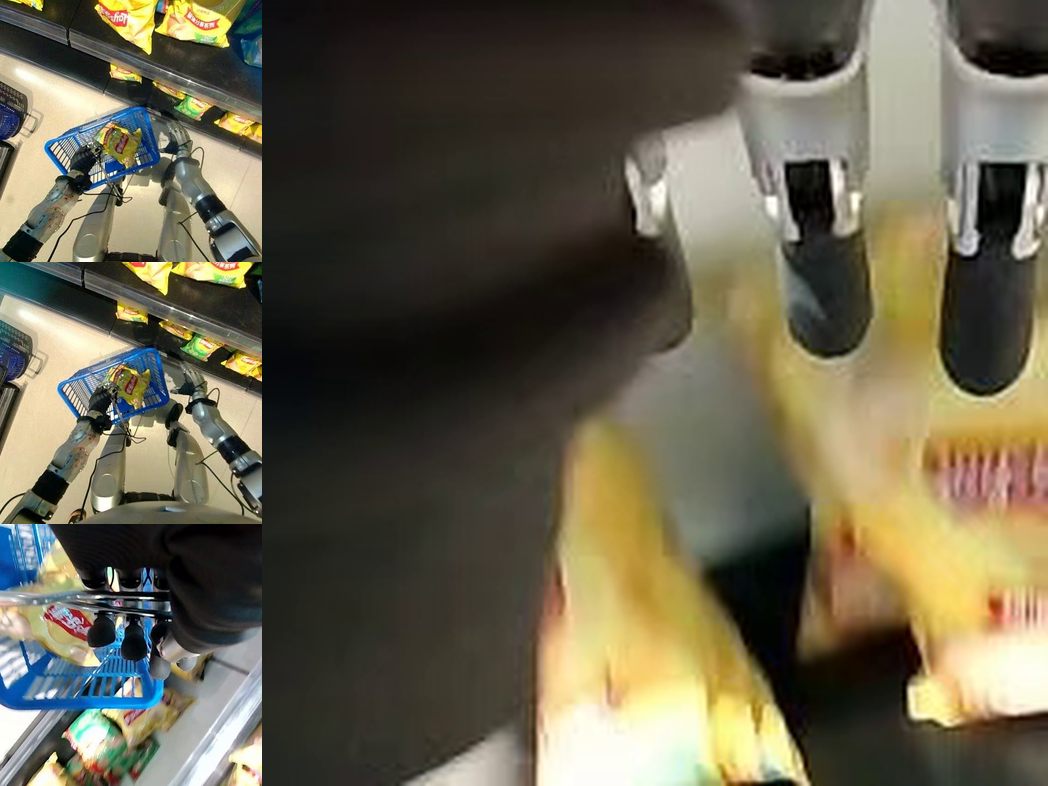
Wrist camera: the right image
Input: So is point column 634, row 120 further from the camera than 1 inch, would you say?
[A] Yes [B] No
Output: [A]
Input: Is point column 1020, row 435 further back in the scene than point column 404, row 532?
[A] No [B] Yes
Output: [B]
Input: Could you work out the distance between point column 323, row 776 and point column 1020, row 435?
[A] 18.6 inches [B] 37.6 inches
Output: [A]
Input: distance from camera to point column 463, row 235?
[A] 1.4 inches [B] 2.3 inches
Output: [B]
